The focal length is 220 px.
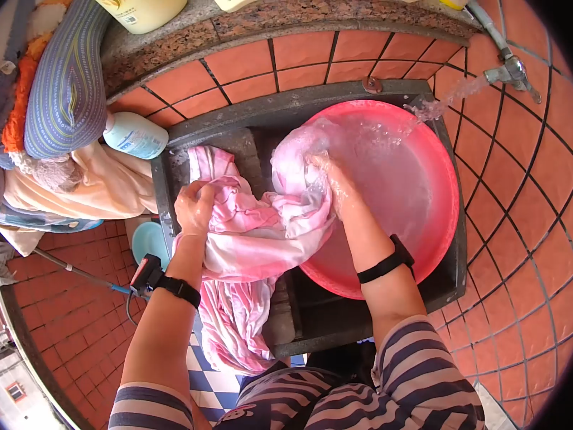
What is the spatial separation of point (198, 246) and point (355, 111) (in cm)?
41.5

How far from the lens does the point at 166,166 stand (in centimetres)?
42.5

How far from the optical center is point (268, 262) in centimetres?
34.7

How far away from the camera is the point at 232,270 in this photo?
32.8cm

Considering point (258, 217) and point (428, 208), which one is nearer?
point (258, 217)

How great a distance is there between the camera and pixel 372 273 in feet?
1.04

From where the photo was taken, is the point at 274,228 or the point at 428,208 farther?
the point at 428,208

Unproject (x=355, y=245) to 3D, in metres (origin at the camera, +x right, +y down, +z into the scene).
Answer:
(0.115, 0.050, 0.352)

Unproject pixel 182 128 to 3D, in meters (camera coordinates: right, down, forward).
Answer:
(-0.221, -0.189, 0.412)

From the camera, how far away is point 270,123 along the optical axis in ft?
1.57

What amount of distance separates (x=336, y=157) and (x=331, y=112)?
0.12 metres

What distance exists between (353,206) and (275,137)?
282mm

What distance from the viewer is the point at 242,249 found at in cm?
33.8

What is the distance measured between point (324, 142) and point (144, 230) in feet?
3.71

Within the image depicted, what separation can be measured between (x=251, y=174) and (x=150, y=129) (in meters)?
0.23

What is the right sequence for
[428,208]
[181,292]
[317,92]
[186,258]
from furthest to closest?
[428,208] > [317,92] > [186,258] > [181,292]

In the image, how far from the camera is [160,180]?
0.42 meters

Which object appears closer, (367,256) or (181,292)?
(181,292)

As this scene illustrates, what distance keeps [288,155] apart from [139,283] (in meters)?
0.32

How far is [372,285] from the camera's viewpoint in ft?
1.03

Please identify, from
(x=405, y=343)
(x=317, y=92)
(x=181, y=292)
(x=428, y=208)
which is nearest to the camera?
(x=405, y=343)

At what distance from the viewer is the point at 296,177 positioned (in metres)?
0.38

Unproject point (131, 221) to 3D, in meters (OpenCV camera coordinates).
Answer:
(-1.019, 0.047, 1.192)
